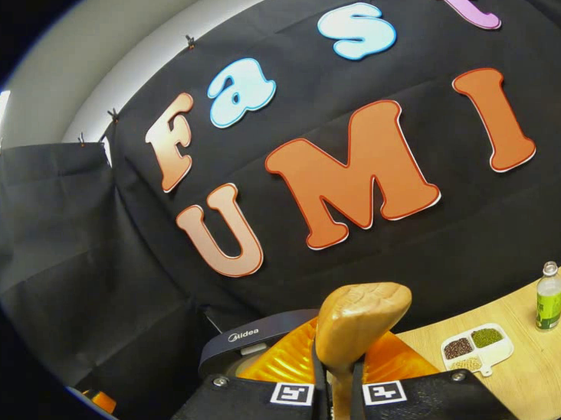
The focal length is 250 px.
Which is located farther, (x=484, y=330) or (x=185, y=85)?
(x=185, y=85)

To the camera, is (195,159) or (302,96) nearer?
(302,96)

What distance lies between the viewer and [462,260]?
0.491 metres

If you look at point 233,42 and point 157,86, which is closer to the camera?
point 233,42

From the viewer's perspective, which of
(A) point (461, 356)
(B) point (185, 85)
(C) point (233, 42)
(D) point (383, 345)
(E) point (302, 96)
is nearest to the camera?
(D) point (383, 345)

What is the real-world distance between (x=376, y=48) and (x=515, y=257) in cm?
74.6

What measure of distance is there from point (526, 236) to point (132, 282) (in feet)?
4.279

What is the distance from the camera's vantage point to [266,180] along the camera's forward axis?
65.2cm

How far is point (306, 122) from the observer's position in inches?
22.63

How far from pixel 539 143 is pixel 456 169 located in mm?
279

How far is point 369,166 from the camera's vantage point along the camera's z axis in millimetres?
534

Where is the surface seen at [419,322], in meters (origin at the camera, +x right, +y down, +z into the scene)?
(0.395, 0.393, 0.576)

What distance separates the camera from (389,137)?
49.9 cm

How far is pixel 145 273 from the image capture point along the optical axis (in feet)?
2.816

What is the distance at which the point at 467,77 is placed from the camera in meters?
0.381

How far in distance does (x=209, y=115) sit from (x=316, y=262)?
23.55 inches

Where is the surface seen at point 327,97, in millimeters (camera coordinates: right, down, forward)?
(104, -318, 543)

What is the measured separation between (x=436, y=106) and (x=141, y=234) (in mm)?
1168

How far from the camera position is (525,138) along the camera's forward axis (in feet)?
1.146

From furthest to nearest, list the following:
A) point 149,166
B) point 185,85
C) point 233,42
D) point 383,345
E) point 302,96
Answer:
point 149,166 > point 185,85 > point 233,42 > point 302,96 > point 383,345

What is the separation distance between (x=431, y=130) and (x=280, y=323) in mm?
538

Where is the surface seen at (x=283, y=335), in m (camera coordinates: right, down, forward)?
(-0.003, 0.127, 0.194)

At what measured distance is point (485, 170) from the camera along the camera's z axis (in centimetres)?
42.3
